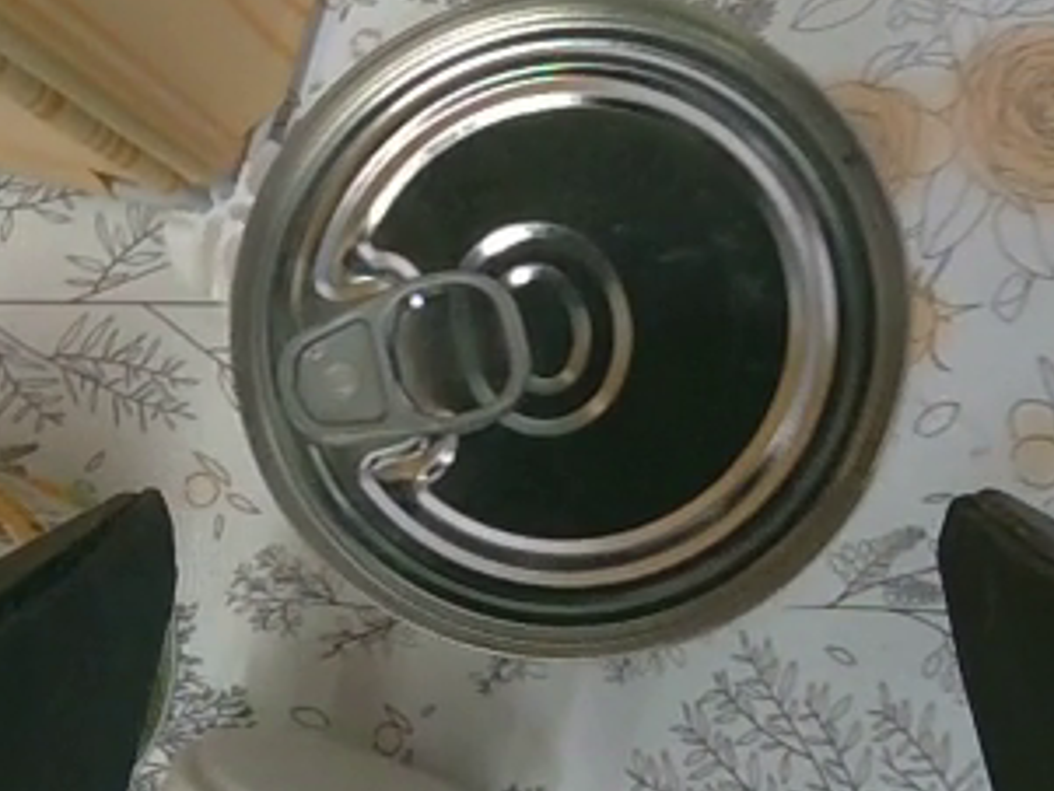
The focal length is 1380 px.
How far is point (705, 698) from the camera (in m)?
0.268
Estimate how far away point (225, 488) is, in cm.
28.6
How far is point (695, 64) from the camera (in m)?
0.169
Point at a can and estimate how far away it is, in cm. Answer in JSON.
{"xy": [572, 292], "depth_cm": 17.1}
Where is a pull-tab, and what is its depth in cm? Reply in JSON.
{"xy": [432, 355], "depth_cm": 17.5}
